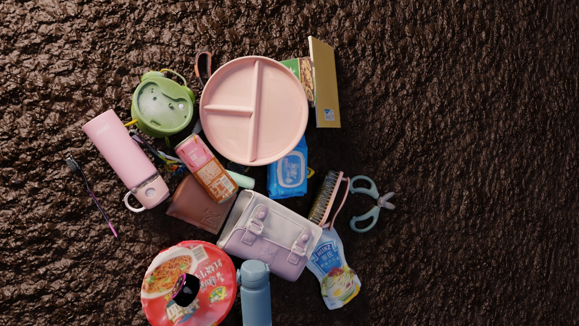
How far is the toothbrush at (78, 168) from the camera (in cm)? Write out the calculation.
Edges: (65, 158), (119, 239)
Physical span parallel to the image plane ≈ 18.7 cm
Apparent span = √((119 − 65)² + (239 − 158)²) = 97 px
Focal length ≈ 420 px
Distance from the camera = focal length × physical span ÷ apparent span = 420 × 18.7 ÷ 97 = 81.0 cm
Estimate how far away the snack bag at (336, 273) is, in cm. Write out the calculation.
Edges: (322, 229), (356, 295)
Physical span parallel to the image plane ≈ 18.1 cm
Apparent span = √((356 − 322)² + (295 − 229)²) = 74 px
Distance from the camera = focal length × physical span ÷ apparent span = 420 × 18.1 ÷ 74 = 102.7 cm
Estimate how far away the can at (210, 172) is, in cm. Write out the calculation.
Edges: (183, 139), (229, 197)
Physical span parallel to the image plane ≈ 15.1 cm
Apparent span = √((229 − 183)² + (197 − 139)²) = 74 px
Distance from the camera = focal length × physical span ÷ apparent span = 420 × 15.1 ÷ 74 = 85.7 cm
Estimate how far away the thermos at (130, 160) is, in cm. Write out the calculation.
Edges: (98, 115), (153, 207)
Physical span parallel to the image plane ≈ 20.7 cm
Apparent span = √((153 − 98)² + (207 − 115)²) = 107 px
Distance from the camera = focal length × physical span ÷ apparent span = 420 × 20.7 ÷ 107 = 81.3 cm
